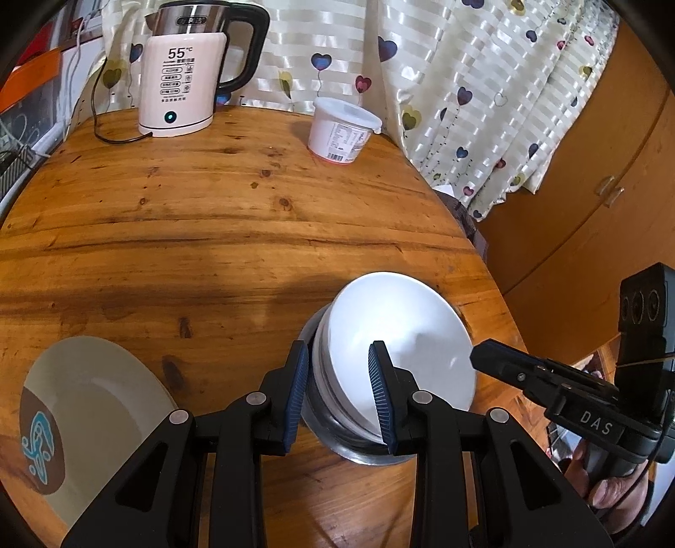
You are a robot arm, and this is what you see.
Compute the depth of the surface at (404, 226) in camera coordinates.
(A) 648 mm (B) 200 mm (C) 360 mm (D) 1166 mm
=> C
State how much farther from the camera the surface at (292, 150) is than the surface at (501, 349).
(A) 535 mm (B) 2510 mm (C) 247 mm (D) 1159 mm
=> C
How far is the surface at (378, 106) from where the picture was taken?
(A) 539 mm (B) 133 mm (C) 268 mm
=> A
